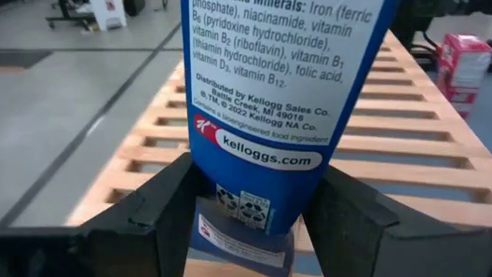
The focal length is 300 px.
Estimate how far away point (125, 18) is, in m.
3.930
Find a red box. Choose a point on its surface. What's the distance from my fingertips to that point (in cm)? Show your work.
Where the fingertips would meet: at (247, 165), depth ≈ 11.0 cm
Red box: at (464, 58), depth ≈ 44.2 cm
Ahead = object depth - fingertip depth = 44.2 - 11.0 = 33.2 cm
Right of the fingertips ≈ 35.2 cm
Down from the fingertips ≈ -10.0 cm
Distance = sqrt(ahead^2 + right^2 + down^2) = sqrt(33.2^2 + 35.2^2 + (-10.0)^2) = 49.4 cm
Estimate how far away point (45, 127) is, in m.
2.154
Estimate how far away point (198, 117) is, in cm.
8.0
